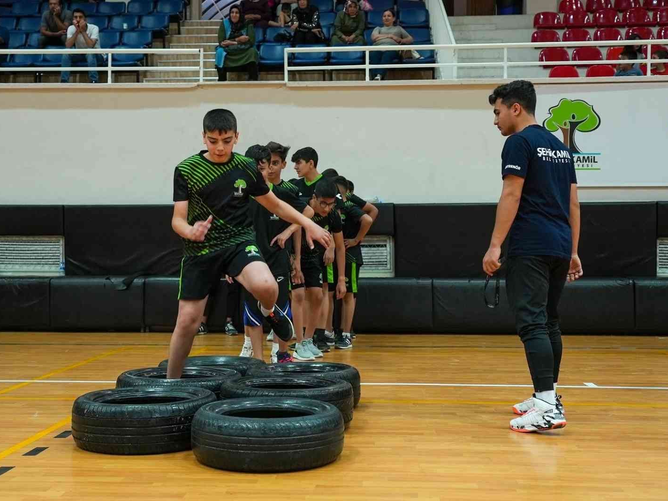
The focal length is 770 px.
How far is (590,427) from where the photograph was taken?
15.8 feet

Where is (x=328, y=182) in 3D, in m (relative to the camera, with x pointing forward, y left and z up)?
(7.25, 0.06, 0.64)

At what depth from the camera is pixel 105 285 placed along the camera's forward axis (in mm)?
10452

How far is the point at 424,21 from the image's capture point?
1340 cm

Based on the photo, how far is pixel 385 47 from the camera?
10561mm

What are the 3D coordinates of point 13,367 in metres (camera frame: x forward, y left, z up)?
(7.43, 3.11, -1.14)

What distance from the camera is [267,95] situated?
10844mm

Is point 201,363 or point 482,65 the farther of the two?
point 482,65

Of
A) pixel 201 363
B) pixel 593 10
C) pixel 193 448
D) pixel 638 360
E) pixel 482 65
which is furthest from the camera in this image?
pixel 593 10

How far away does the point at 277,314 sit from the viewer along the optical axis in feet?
16.9

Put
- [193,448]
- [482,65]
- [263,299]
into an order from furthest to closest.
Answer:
1. [482,65]
2. [263,299]
3. [193,448]

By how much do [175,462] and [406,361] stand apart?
163 inches

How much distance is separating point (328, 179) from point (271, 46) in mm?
5764

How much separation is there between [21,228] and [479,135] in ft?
21.4

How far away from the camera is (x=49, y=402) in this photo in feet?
18.5

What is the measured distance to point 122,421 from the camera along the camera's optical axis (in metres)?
4.08

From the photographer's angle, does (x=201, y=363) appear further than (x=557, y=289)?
Yes

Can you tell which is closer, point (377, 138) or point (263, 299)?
point (263, 299)

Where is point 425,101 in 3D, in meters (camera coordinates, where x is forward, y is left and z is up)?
(10.70, -1.27, 2.08)

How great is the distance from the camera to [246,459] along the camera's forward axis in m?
3.74

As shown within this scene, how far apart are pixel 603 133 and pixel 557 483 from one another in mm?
7888

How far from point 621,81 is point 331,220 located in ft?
17.0

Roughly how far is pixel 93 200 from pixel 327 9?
6.01 meters
